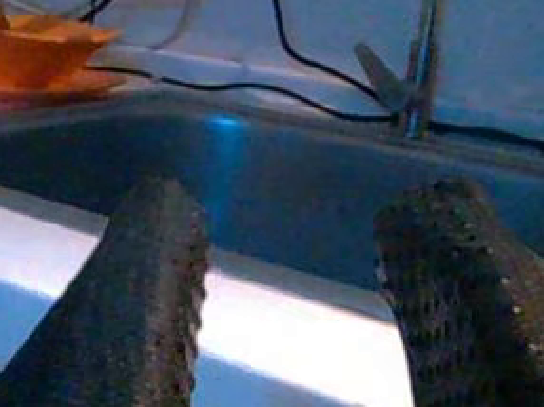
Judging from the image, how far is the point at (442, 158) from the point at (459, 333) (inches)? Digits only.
22.9

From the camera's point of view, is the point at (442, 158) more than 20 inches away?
yep

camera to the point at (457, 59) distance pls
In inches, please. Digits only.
28.4

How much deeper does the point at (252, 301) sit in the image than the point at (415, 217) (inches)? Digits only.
8.0

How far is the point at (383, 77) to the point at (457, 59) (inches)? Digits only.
3.5

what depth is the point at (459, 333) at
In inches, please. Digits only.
3.1

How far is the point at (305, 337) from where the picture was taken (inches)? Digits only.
10.8

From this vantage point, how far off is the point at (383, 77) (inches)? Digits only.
26.8

